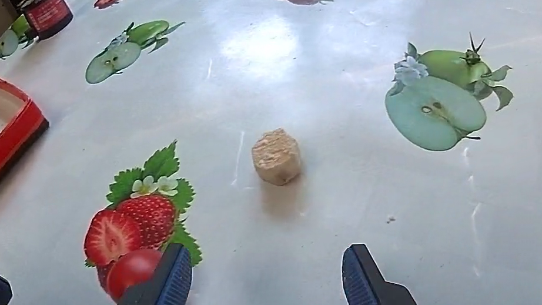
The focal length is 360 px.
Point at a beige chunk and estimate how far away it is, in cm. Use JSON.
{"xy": [277, 158], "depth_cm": 17.0}
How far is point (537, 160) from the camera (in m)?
0.154
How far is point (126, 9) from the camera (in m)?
0.369
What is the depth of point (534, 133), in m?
0.164
